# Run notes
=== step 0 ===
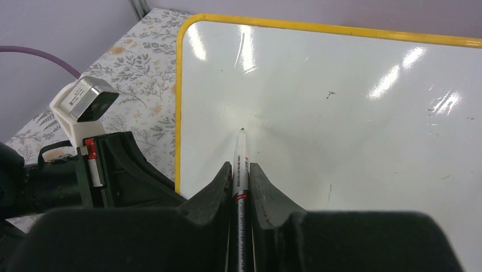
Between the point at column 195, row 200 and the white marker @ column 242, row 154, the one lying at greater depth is the white marker @ column 242, row 154.
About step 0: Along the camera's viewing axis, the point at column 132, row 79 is 0.529 metres out.
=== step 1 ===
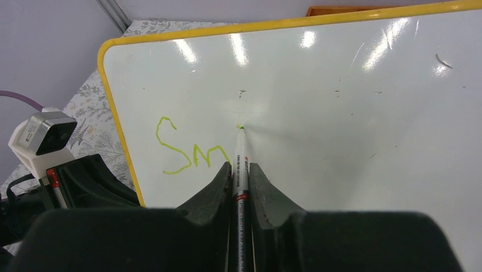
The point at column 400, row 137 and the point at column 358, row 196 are 0.060 metres apart.
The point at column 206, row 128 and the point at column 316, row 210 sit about 0.125 metres from each other.
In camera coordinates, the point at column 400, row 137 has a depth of 0.178 metres.
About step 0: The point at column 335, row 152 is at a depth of 0.207 metres.
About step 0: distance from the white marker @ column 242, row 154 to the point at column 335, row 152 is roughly 0.104 metres
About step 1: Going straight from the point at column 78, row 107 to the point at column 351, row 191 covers 0.606 metres.
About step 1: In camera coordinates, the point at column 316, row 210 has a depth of 0.225 metres.
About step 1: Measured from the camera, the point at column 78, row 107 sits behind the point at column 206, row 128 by 0.346 metres.
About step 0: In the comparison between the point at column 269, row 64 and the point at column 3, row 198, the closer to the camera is the point at column 269, row 64.
